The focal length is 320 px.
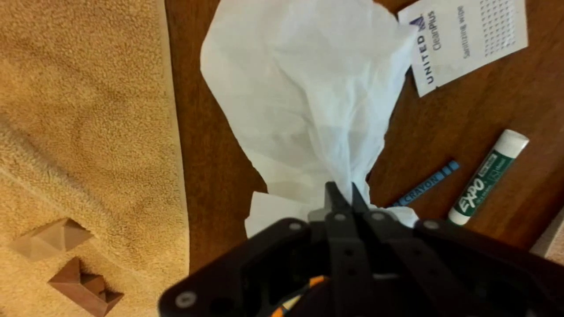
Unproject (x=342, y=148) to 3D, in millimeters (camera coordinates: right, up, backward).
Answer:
(27, 6, -151)

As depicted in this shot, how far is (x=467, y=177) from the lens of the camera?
0.936 feet

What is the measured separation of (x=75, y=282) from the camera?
283 mm

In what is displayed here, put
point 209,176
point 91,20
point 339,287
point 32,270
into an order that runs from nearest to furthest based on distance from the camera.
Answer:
point 339,287 → point 91,20 → point 209,176 → point 32,270

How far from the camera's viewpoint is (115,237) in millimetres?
270

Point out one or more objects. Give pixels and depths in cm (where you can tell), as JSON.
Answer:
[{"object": "paper towel", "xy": [300, 88]}, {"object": "table", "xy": [211, 198], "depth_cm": 27.9}]

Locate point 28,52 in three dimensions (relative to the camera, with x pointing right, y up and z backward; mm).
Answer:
(-154, 66, -196)

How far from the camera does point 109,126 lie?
0.23 meters

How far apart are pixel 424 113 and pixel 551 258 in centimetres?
24.7

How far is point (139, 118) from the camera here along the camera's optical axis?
22.9cm

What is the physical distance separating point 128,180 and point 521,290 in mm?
248

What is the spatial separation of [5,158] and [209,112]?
132 millimetres

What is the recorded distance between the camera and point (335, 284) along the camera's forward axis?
0.275 ft

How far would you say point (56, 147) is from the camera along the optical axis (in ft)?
0.76

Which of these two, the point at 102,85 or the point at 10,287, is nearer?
the point at 102,85

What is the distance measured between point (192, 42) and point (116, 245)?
18.1cm

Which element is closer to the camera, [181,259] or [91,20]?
[91,20]

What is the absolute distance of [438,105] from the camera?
0.804 ft
